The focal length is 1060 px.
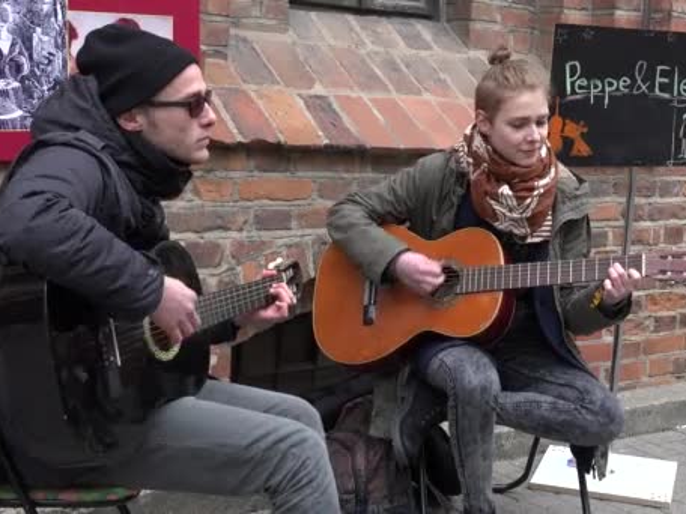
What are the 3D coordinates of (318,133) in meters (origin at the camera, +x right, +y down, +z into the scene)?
(-0.08, -0.43, 3.66)

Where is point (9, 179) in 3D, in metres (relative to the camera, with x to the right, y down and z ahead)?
(-0.68, -0.16, 2.19)

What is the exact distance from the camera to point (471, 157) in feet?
10.6

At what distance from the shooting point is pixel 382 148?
12.4 feet

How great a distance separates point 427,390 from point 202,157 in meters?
1.18

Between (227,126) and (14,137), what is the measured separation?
686 mm

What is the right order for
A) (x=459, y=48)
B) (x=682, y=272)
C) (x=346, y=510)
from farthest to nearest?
(x=459, y=48), (x=346, y=510), (x=682, y=272)

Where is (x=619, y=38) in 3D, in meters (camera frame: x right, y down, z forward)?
(0.95, -0.76, 3.65)

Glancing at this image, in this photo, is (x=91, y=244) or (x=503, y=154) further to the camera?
(x=503, y=154)

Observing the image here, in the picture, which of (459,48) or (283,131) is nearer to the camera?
(283,131)

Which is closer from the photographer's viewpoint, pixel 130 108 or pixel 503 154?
pixel 130 108

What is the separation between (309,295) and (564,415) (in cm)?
122

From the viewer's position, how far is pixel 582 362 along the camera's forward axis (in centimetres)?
321

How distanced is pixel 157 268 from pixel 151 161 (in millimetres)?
253

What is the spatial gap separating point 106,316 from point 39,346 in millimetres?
152

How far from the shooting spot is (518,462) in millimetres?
4203

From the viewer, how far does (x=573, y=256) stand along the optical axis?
3224 millimetres

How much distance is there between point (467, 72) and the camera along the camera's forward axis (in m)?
4.30

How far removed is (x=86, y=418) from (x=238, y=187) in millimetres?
1544

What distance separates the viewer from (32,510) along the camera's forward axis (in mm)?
2275

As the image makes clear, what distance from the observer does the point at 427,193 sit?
3.34m

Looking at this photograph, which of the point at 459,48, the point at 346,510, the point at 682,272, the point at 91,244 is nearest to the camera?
the point at 91,244

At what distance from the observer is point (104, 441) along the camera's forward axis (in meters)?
2.20
